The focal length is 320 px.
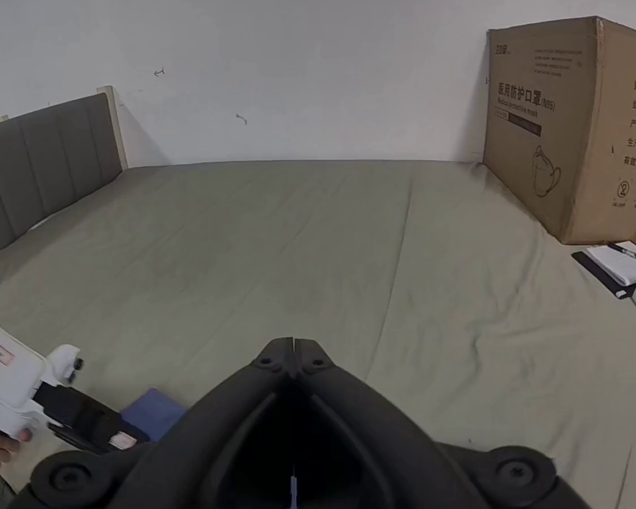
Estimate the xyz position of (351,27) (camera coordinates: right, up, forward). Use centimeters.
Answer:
(13.0, 75.6, 90.6)

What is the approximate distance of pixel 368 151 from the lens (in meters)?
1.15

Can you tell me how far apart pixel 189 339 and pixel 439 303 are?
1.251 ft

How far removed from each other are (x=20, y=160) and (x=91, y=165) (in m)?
0.34

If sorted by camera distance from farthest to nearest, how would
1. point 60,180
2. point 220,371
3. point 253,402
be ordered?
point 60,180 → point 220,371 → point 253,402

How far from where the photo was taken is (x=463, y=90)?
0.99 metres

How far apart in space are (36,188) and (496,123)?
61.27 inches

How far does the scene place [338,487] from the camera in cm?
7.3

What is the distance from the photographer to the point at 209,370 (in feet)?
1.29

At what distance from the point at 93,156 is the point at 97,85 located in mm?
374

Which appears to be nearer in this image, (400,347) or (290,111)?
(400,347)

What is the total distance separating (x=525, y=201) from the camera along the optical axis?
791mm

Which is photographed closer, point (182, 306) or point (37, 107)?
point (182, 306)

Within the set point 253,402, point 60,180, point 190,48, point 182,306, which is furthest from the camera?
point 190,48

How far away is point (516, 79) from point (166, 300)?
1.06 metres

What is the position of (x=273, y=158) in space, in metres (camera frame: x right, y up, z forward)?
(-0.171, 0.367, 1.196)

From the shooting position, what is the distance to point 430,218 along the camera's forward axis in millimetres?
733

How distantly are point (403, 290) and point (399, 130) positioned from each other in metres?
0.78

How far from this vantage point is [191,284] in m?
0.55

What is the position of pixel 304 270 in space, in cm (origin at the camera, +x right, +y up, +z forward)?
(-2.4, -2.9, 58.1)

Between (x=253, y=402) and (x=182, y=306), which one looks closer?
(x=253, y=402)

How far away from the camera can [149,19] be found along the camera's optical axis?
2.971 ft

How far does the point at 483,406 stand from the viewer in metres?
0.34
